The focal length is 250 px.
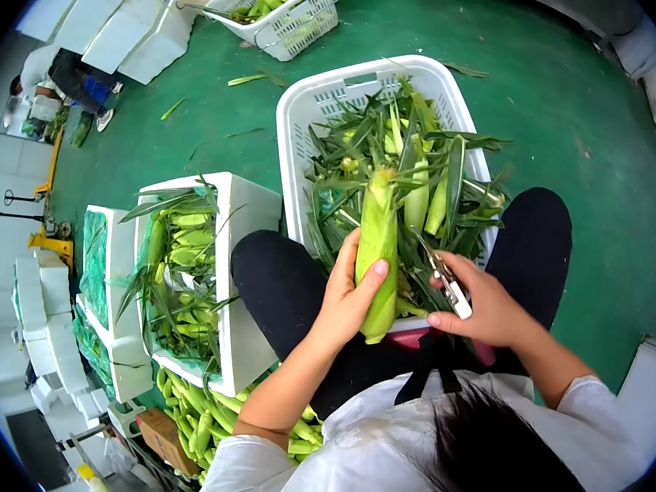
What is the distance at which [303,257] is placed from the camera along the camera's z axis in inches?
18.63

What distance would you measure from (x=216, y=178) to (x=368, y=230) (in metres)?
0.471

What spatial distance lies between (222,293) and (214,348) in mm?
147

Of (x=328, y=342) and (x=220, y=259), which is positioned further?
(x=220, y=259)

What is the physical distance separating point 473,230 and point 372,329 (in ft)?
0.916

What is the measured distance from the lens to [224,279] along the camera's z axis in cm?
56.3

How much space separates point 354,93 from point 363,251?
0.505 m

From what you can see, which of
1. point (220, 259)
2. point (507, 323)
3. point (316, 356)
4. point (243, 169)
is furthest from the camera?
point (243, 169)

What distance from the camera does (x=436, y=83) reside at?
18.73 inches

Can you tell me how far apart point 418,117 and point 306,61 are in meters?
0.625

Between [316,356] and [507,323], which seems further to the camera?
[316,356]

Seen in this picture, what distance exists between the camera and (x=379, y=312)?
29.6 cm

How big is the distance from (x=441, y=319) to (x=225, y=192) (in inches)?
20.91

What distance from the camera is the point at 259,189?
25.60 inches

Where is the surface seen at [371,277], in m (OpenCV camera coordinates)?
(0.045, 0.033, 0.259)

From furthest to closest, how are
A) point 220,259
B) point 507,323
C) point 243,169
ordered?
point 243,169 → point 220,259 → point 507,323

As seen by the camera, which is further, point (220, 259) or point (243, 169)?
point (243, 169)

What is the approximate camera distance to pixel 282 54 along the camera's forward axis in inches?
32.13

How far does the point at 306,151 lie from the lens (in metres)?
0.629

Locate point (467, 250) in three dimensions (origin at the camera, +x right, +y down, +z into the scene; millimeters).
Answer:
(282, 11, 455)

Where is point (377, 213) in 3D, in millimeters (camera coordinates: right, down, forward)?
(51, -33, 255)

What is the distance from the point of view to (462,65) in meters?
0.663

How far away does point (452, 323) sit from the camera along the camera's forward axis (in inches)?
9.33
